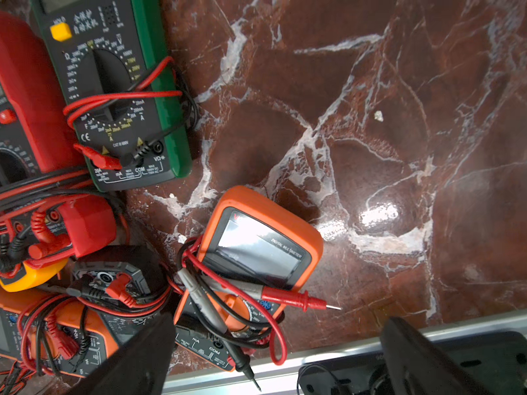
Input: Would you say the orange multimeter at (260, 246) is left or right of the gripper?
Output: Left.
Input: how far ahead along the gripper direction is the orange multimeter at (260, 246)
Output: 64mm.
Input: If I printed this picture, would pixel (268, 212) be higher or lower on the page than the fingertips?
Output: Higher.
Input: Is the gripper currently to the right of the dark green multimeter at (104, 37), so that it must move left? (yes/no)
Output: Yes.
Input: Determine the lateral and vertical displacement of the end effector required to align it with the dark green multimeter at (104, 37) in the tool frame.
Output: Left 116mm, up 111mm.
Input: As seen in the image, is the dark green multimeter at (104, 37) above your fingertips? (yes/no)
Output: Yes.
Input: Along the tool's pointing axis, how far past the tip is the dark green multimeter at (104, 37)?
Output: 114mm.
